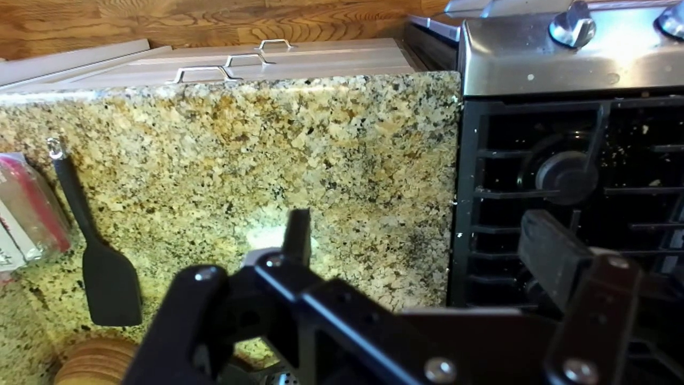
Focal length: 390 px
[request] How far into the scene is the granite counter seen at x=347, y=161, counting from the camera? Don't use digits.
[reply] fifty-six centimetres
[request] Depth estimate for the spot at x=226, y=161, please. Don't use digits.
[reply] fifty-seven centimetres
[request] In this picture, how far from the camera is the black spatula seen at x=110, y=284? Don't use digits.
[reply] sixty-seven centimetres
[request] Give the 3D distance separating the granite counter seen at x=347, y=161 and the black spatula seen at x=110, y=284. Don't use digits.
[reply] forty-seven centimetres
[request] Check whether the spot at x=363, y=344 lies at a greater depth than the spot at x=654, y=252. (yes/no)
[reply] no
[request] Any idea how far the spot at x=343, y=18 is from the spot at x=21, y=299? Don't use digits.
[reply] one hundred nineteen centimetres
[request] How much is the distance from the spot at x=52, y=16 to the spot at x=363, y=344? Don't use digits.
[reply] one hundred eighty-three centimetres
